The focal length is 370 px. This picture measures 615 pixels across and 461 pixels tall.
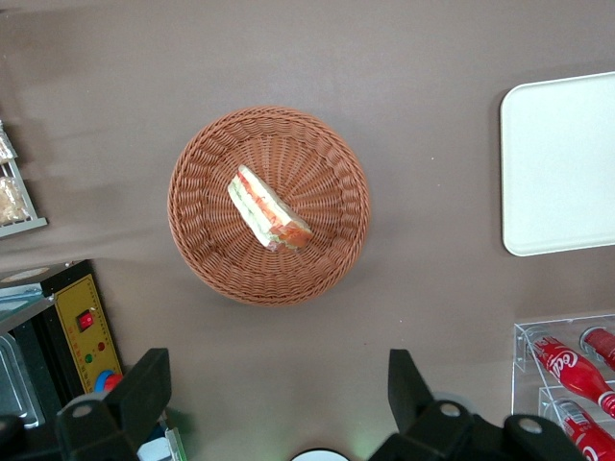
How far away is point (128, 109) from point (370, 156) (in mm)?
376

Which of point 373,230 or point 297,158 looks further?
point 373,230

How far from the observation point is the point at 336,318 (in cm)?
63.9

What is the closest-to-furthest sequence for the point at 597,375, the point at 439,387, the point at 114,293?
the point at 597,375
the point at 114,293
the point at 439,387

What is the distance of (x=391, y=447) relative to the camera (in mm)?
83

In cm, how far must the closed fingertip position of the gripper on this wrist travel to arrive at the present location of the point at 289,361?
52.4

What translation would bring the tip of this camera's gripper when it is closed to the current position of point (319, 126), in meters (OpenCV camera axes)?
(0.025, -0.204, 0.352)

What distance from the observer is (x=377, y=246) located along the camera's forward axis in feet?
2.002

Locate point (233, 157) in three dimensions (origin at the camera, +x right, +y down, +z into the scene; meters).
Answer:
(-0.117, -0.117, 0.564)

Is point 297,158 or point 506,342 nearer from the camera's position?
point 297,158

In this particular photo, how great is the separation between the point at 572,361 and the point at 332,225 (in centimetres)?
40.3

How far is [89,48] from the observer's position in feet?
1.785

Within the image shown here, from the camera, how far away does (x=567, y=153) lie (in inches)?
22.55

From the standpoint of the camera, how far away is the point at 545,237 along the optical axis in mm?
604

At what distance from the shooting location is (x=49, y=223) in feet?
1.974

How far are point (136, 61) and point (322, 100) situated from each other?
0.280m

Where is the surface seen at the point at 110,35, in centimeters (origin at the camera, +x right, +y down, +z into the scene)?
(-29.1, -29.3, 54.0)

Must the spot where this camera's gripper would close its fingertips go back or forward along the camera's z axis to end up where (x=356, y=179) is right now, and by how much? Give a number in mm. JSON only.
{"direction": "forward", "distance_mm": 365}

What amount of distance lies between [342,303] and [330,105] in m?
0.322

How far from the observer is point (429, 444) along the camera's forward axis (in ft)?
0.284

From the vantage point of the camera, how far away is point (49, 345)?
0.506 m

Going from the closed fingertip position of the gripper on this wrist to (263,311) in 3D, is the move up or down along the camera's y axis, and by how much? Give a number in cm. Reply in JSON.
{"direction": "down", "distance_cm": 7.8}

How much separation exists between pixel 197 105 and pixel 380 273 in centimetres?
39.1

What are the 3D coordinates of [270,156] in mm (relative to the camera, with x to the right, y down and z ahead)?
(-60, -121, 566)

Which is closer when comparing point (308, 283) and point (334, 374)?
point (308, 283)

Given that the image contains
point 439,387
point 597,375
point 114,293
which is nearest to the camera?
point 597,375

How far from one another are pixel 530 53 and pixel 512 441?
61.6 cm
